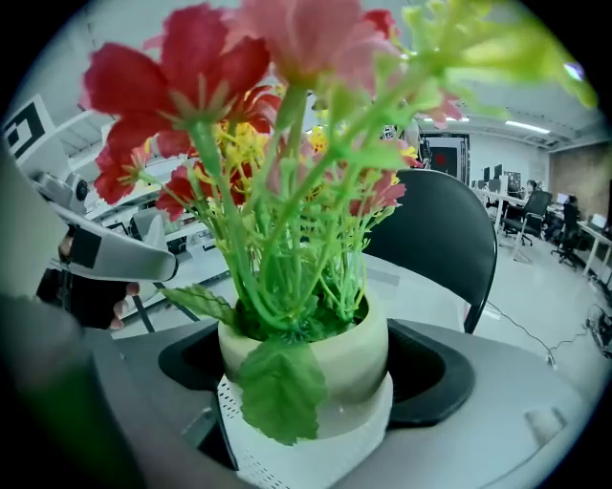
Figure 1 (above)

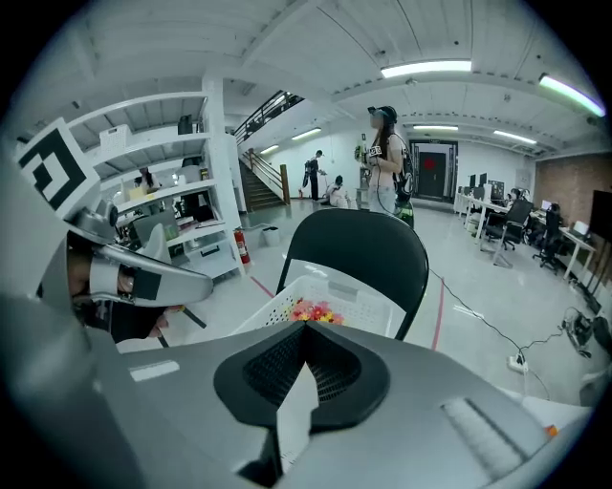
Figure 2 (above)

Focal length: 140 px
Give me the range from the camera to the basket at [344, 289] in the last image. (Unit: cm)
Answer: Roughly 34.9 centimeters
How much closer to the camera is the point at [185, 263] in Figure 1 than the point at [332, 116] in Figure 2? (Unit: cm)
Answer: 187.9 centimeters
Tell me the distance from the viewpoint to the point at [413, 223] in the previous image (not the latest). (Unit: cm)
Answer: Roughly 21.2 centimeters
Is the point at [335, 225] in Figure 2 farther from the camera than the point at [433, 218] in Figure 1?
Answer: Yes
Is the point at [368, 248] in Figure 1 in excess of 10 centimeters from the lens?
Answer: Yes
